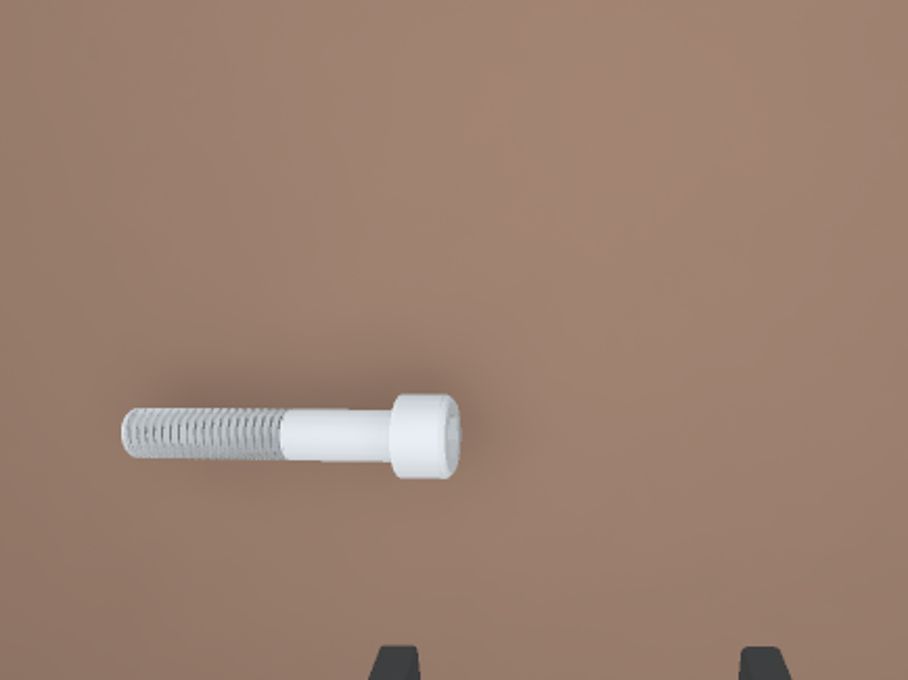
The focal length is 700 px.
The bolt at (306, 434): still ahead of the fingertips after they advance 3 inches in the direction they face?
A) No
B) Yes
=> B) Yes
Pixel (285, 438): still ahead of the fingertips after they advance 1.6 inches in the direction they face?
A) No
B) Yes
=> B) Yes
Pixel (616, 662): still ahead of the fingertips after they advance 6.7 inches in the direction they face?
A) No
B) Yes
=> A) No
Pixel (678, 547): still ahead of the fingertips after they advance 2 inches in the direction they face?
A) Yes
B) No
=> A) Yes
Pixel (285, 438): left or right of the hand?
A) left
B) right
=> A) left
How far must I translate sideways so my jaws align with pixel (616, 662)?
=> Right: 1.9 centimeters
